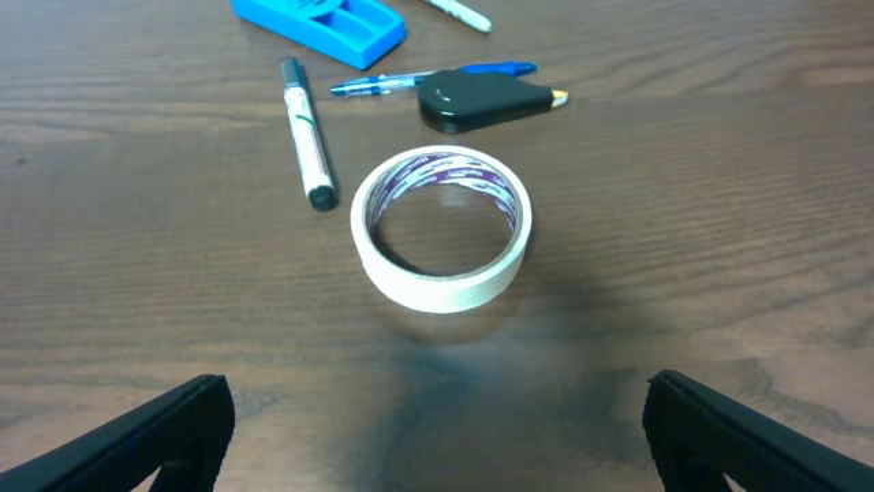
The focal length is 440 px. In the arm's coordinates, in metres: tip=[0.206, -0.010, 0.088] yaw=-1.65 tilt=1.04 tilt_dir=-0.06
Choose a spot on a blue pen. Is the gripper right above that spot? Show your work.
Blue pen: pixel (372, 86)
Where the gripper would land: (444, 473)
Gap right in the picture ≈ -0.047 m
Gap up in the picture ≈ 0.237 m
Picture right, in the arm's axes = (cos(yaw), sin(yaw)) = (cos(-1.65), sin(-1.65)) = (-0.079, -0.997)
Picture up, in the arm's axes = (-sin(yaw), cos(yaw)) = (0.997, -0.079)
Move = gap right × picture right + gap up × picture up = -0.047 × (-0.079, -0.997) + 0.237 × (0.997, -0.079) = (0.240, 0.028) m
New position = tip + move = (0.206, -0.010) + (0.240, 0.028) = (0.446, 0.018) m
Distance to move = √(0.240² + 0.028²) = 0.242 m
Lined up (within 0.02 m)? 0.242 ≥ 0.02, so no
